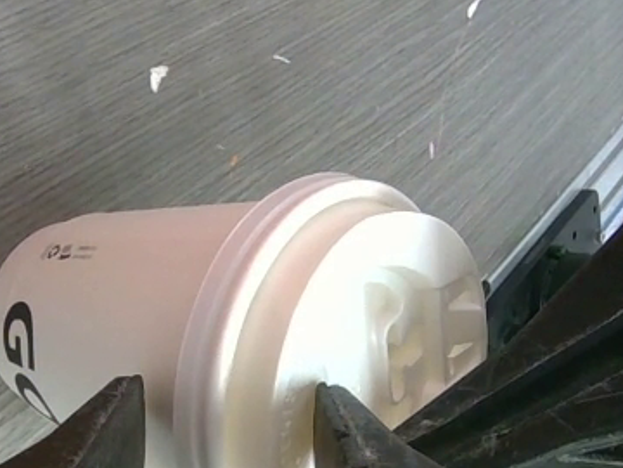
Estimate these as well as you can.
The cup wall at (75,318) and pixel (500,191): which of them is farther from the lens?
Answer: pixel (500,191)
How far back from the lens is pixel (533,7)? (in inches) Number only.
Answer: 19
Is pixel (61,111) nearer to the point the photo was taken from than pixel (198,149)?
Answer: Yes
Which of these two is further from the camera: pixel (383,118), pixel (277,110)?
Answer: pixel (383,118)
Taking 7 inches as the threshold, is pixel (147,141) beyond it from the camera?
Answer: Yes
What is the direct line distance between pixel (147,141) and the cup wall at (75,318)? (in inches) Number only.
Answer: 4
